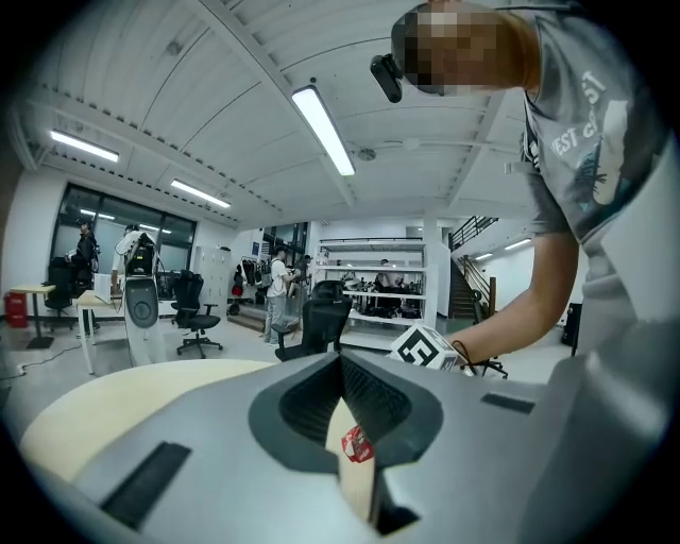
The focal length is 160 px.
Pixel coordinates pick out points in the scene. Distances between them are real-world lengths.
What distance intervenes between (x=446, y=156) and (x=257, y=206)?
402.9cm

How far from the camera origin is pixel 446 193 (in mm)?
2655

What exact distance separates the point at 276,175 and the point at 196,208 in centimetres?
278.6

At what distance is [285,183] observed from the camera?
2731mm

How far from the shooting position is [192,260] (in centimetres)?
341.5

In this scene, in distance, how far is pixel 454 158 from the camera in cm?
174.1

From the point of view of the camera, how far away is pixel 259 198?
323.3cm

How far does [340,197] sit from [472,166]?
8.060ft

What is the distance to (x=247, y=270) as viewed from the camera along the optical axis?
482.4 cm

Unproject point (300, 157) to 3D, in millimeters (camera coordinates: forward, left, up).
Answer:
(2061, 602, 1725)

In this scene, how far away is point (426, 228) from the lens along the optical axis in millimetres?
2887

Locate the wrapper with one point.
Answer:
(356,445)

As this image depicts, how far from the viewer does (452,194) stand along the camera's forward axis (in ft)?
8.20

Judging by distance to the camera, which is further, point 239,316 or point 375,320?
point 239,316

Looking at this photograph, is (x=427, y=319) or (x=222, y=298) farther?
(x=222, y=298)

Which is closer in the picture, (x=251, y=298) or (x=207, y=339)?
(x=207, y=339)

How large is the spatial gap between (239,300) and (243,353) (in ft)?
10.70

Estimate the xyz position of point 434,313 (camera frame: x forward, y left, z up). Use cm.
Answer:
(259.9, -168.0, -73.9)
